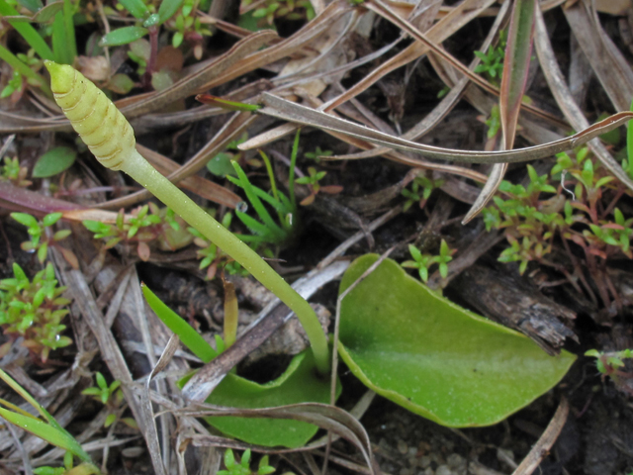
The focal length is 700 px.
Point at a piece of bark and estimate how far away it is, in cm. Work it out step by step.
Pixel: (515, 306)
Endpoints: (461, 274), (577, 340)
Apparent span = √((577 − 461)² + (340 − 274)²) = 133 px
Real span ≈ 1.3 cm
Distance from the camera = focal length × real span ÷ apparent span = 700 × 1.3 ÷ 133 = 6.8 cm
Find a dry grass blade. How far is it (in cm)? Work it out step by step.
Pixel: (254, 335)
Endpoints: (185, 397), (345, 262)
Apparent span = √((345 − 185)² + (397 − 262)²) = 209 px
Real span ≈ 2.0 cm
Distance from the camera = focal length × real span ÷ apparent span = 700 × 2.0 ÷ 209 = 6.7 cm
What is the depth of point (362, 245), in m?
0.074
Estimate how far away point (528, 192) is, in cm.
6.6
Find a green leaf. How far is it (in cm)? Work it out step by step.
Pixel: (438, 351)
Endpoints: (341, 308), (539, 395)
Apparent span = √((539 − 341)² + (395 − 308)²) = 216 px
Real span ≈ 2.1 cm
Distance from the camera = focal length × real span ÷ apparent span = 700 × 2.1 ÷ 216 = 6.8 cm
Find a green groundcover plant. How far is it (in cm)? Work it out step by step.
Pixel: (370, 338)
Endpoints: (53, 89), (508, 414)
Apparent span = √((508 − 53)² + (414 − 89)²) = 559 px
Real span ≈ 5.3 cm
Distance from the camera = focal length × real span ÷ apparent span = 700 × 5.3 ÷ 559 = 6.6 cm
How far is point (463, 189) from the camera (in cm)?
7.2
